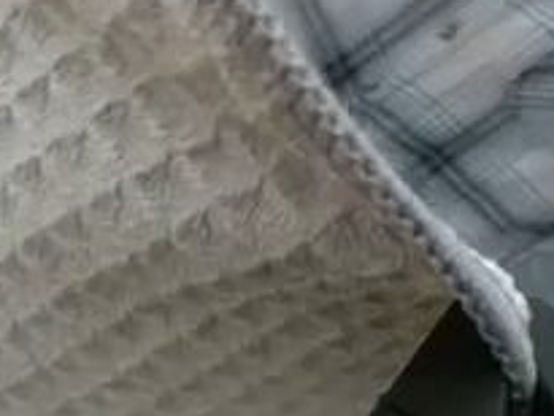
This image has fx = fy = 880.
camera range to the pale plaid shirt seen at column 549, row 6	27.6in
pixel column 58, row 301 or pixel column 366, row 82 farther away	pixel column 366, row 82
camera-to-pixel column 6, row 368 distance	5.2in
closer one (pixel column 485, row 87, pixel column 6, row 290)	pixel column 6, row 290
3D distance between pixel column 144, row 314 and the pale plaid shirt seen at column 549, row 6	25.8in
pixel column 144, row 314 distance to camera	4.8in
